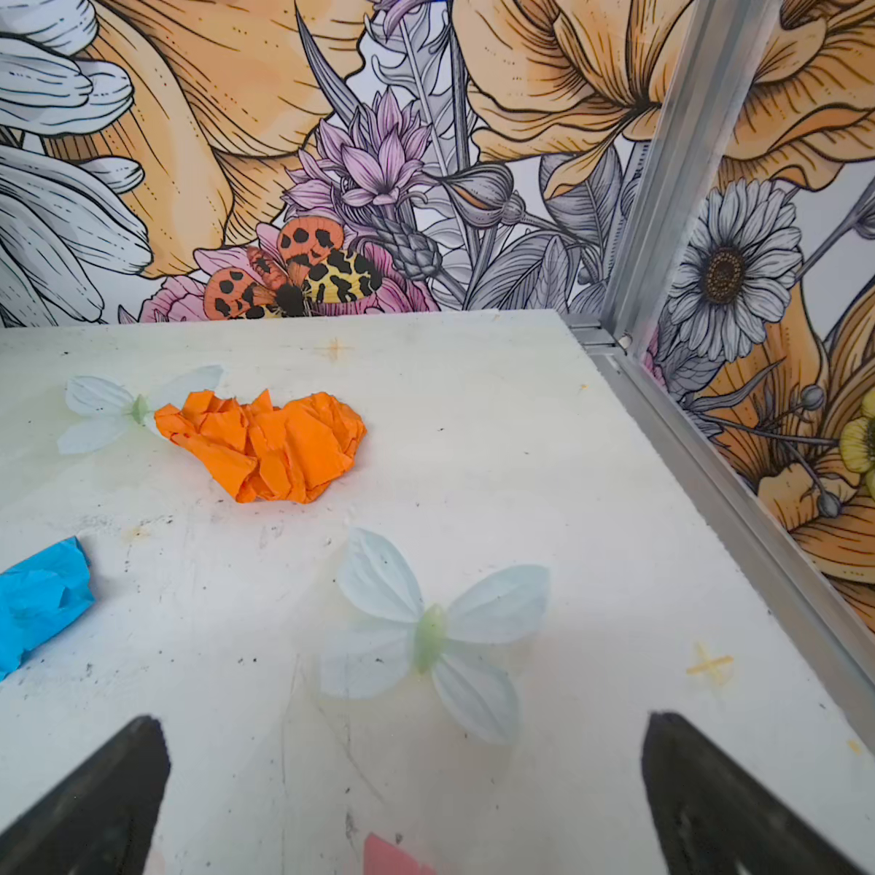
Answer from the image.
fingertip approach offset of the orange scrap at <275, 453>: 0.18m
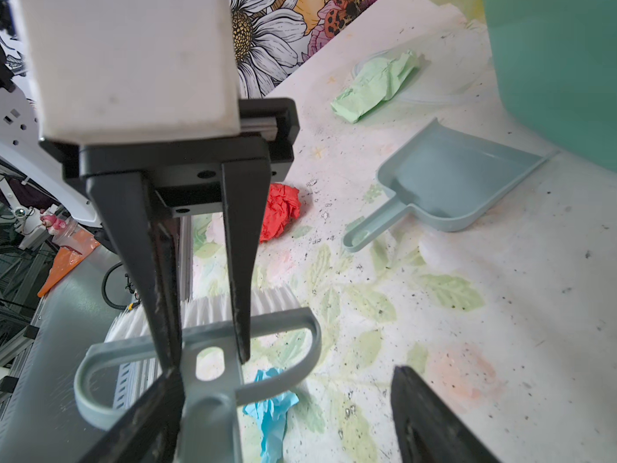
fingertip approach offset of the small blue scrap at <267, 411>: 0.10m
